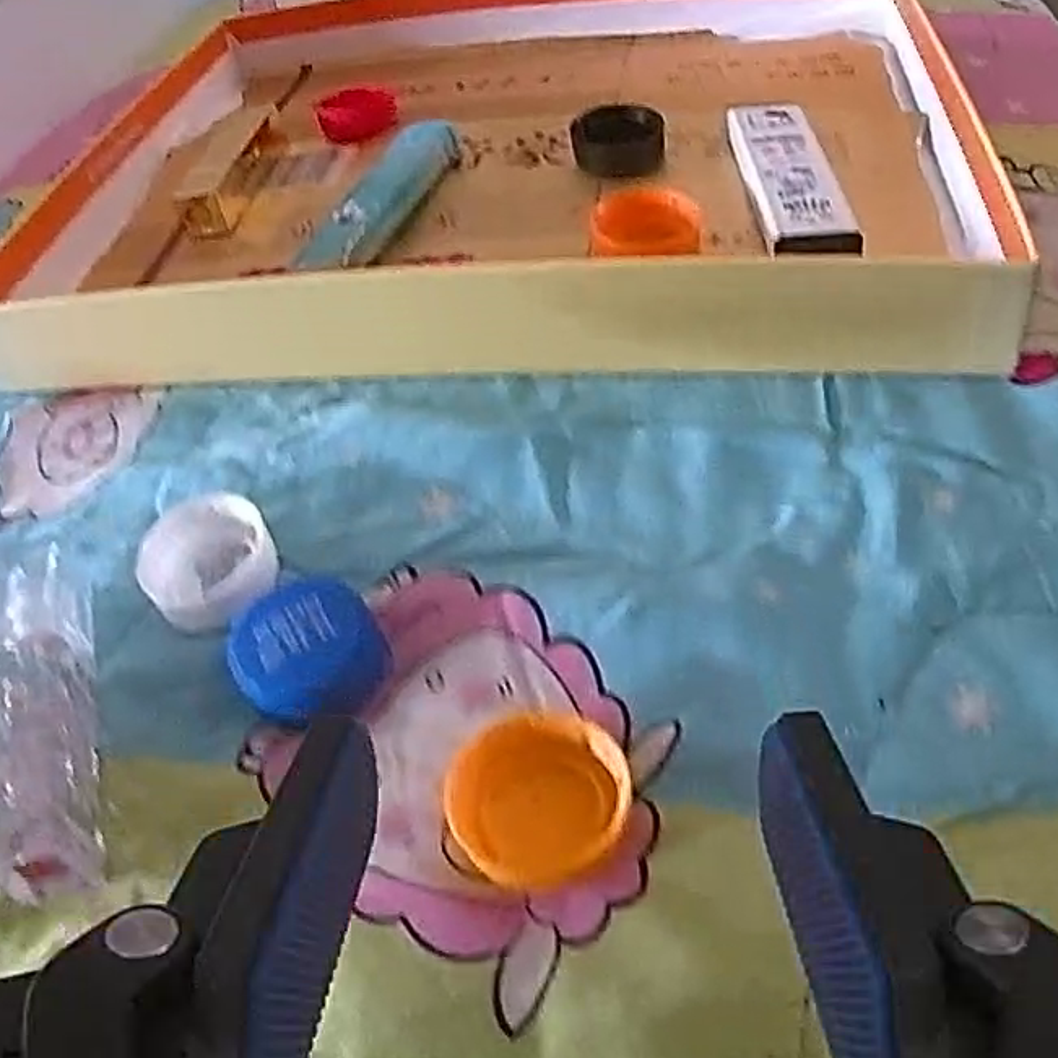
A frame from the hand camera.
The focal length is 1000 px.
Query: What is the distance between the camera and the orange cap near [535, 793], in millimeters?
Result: 163 mm.
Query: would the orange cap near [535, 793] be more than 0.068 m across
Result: No.
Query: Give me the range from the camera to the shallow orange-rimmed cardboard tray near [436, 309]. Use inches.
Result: 9 in.
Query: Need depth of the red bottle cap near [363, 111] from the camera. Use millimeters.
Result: 344 mm.
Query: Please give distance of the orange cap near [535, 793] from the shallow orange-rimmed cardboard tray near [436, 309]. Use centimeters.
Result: 12 cm.
